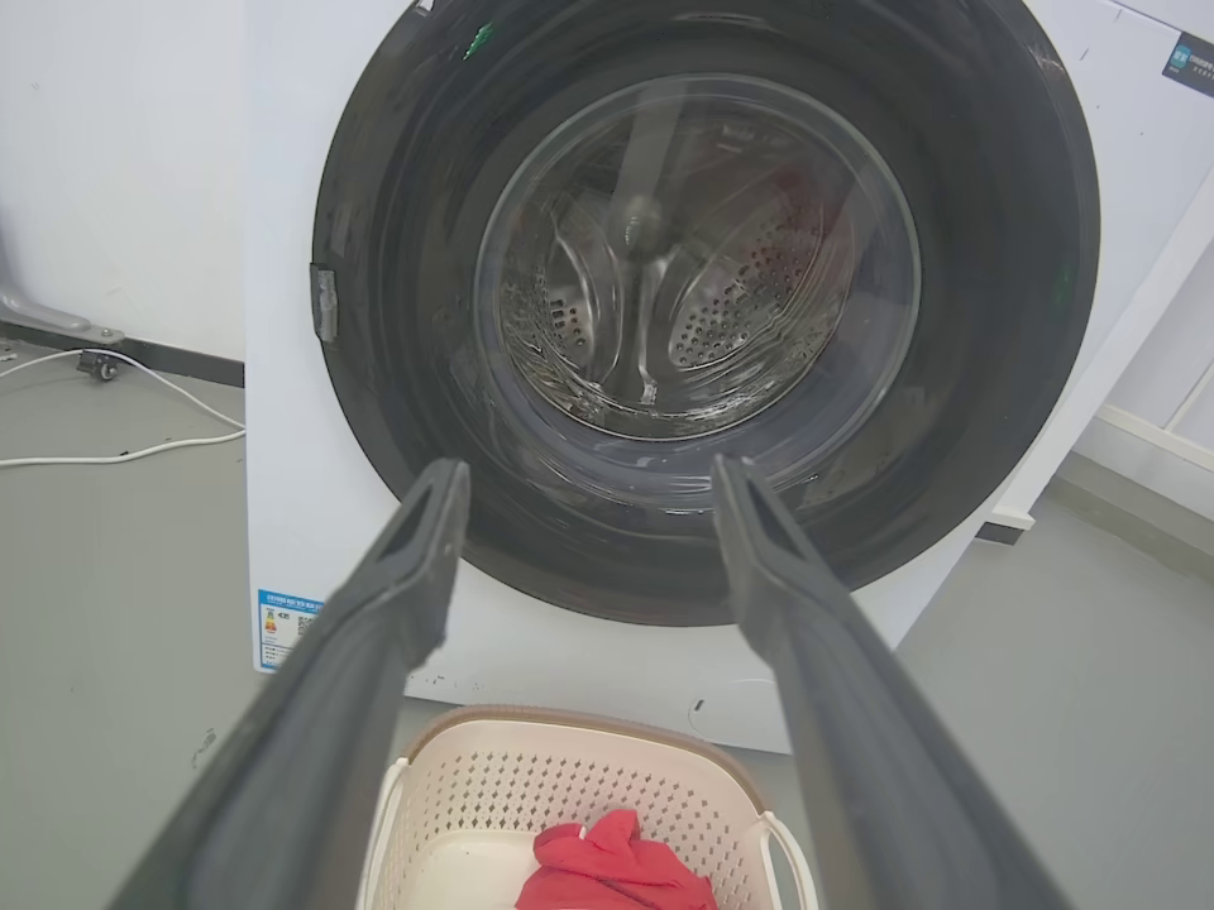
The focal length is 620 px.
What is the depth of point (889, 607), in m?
0.58
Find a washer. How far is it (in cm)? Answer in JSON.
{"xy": [672, 231], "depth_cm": 45.7}
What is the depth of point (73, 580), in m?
0.69
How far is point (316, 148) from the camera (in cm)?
38.3
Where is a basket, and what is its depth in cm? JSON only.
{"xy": [508, 772], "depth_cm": 54.3}
